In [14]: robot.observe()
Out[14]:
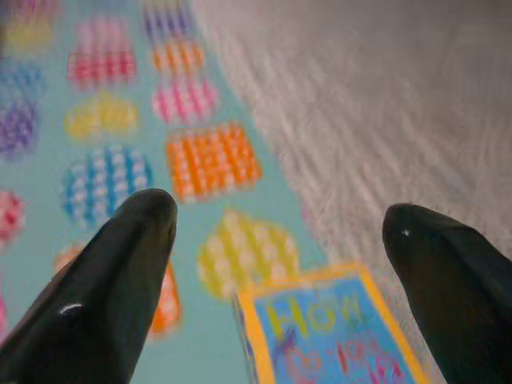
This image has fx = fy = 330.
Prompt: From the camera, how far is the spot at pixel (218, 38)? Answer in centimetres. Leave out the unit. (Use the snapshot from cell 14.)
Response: 74.1

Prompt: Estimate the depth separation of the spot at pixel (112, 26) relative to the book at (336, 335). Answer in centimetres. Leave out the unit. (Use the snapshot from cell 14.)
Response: 42.8

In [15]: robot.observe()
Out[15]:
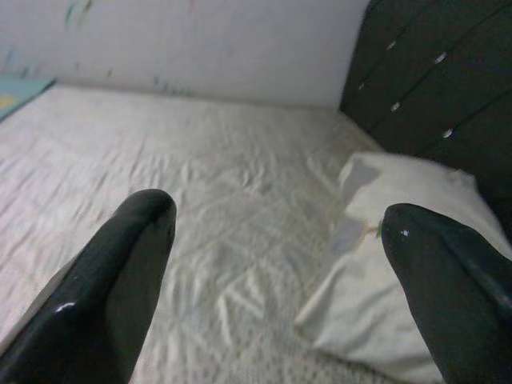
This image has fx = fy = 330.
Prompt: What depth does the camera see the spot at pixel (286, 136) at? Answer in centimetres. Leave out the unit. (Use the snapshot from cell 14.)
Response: 52.9

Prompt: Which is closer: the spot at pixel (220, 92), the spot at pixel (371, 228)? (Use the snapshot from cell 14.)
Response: spot at pixel (371, 228)

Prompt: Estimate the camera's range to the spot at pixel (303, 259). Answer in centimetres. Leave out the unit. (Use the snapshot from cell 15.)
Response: 64.3

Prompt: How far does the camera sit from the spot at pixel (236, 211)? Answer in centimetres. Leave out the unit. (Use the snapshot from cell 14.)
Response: 42.7

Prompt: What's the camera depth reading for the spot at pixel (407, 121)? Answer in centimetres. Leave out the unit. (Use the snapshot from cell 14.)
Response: 56.3

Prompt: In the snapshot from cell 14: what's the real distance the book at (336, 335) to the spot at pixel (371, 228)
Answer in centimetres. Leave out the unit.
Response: 14.9

